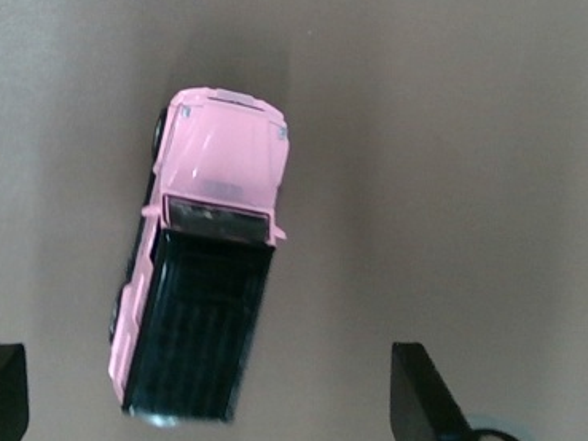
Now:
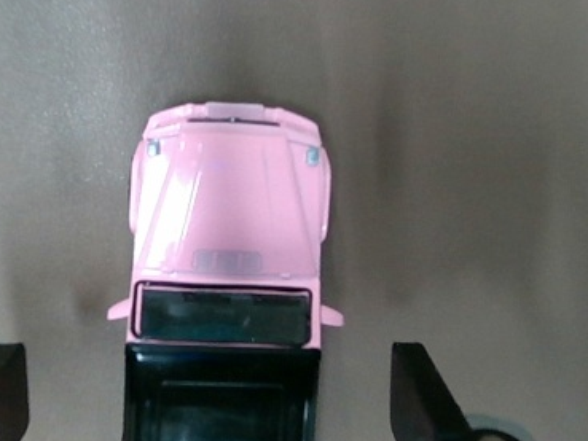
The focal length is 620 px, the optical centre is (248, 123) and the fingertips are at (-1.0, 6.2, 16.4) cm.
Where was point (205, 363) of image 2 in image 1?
[205, 247]
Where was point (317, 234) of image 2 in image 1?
[276, 182]
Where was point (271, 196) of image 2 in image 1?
[254, 155]
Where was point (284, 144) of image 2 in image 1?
[266, 123]
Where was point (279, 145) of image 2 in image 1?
[263, 123]
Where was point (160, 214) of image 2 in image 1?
[183, 154]
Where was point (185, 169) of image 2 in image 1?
[204, 129]
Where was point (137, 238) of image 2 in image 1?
[165, 167]
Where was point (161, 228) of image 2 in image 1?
[184, 163]
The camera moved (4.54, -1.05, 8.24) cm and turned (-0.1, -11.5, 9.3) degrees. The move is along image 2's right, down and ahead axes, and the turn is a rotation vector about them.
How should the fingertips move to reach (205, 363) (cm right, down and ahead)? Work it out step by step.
Same point in image 1: (205, 247)
Lens distortion: small
Without the rotation = (205, 247) rotated by (0.1, 11.5, -9.3) degrees = (350, 242)
Parallax in x = 350 - 205 = 145 px
Pixels from centre = 350 - 248 = 102 px
Depth = (focal length * move right - pixels from centre * move ahead) / parallax = (620 * 4.54 - 102 * 8.24) / 145 = (2814.8 - 840.48) / 145 = 1974.32 / 145 = 13.6 cm
Right of the camera = (x - centre x) * depth / focal length = (205 - 248) * 13.6 / 620 = -0.9 cm
Down from the camera = (y - centre y) * depth / focal length = (363 - 123) * 13.6 / 620 = 5.3 cm
Offset = (right, down, depth) - fingertips = (-0.9, 5.3, 13.6) - (-1.0, 6.2, 16.4) = (0.1, -0.9, -2.8) cm
Between the fingers? maybe
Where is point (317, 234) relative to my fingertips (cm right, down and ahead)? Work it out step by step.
Same point in image 1: (276, 182)
Lens distortion: small
Without the rotation = (276, 182) rotated by (0.1, 11.5, -9.3) degrees = (413, 167)
Parallax in x = 413 - 317 = 96 px
Pixels from centre = 413 - 248 = 165 px
Depth = (focal length * move right - pixels from centre * move ahead) / parallax = (620 * 4.54 - 165 * 8.24) / 96 = (2814.8 - 1359.6) / 96 = 1455.2 / 96 = 15.2 cm
Right of the camera = (x - centre x) * depth / focal length = (317 - 248) * 15.2 / 620 = 1.7 cm
Down from the camera = (y - centre y) * depth / focal length = (234 - 123) * 15.2 / 620 = 2.7 cm
Offset = (right, down, depth) - fingertips = (1.7, 2.7, 15.2) - (-1.0, 6.2, 16.4) = (2.7, -3.5, -1.2) cm
Between the fingers? no
